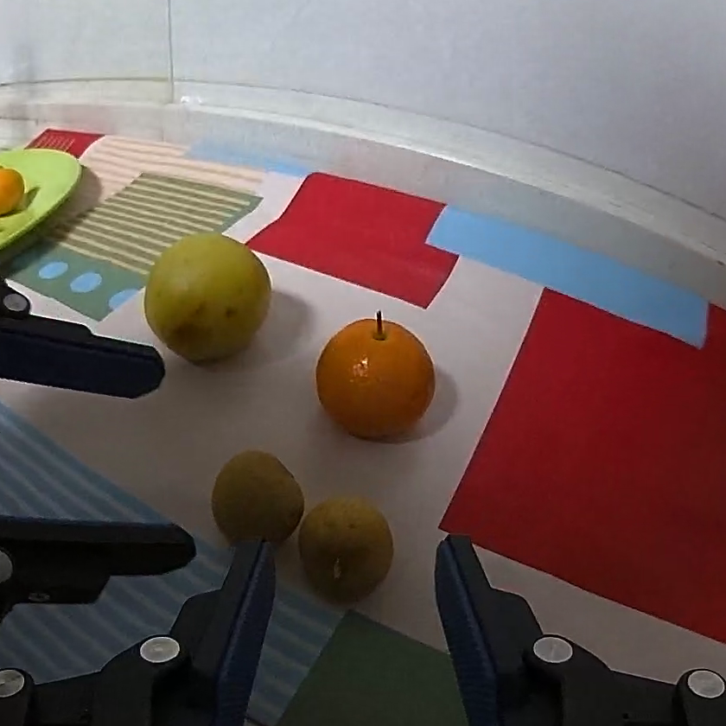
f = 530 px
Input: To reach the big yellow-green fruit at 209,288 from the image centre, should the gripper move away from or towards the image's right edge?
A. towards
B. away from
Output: B.
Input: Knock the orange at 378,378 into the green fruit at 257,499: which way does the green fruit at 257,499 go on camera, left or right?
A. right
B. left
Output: B.
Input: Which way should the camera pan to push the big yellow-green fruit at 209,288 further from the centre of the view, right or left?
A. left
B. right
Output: B.
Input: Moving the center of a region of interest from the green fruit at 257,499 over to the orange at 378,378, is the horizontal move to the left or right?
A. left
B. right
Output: B.
